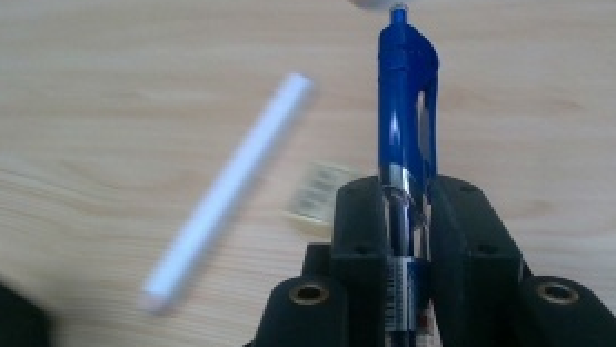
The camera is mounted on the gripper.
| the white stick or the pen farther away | the white stick |
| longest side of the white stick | 0.14m |
